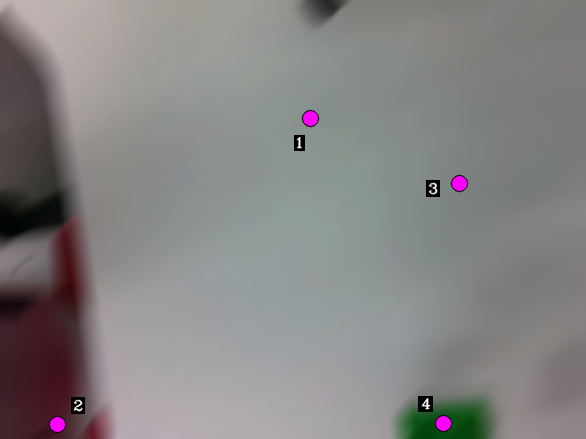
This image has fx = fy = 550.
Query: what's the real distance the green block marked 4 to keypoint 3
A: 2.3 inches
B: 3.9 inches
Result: B: 3.9 inches
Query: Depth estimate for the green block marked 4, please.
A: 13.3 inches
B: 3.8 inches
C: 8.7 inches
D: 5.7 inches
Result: C: 8.7 inches
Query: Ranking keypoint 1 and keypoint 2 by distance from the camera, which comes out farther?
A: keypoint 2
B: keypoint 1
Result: A: keypoint 2
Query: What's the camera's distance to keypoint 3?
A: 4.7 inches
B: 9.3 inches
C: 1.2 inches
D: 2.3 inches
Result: B: 9.3 inches
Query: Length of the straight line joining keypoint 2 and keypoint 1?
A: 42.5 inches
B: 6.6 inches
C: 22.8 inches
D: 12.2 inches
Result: C: 22.8 inches
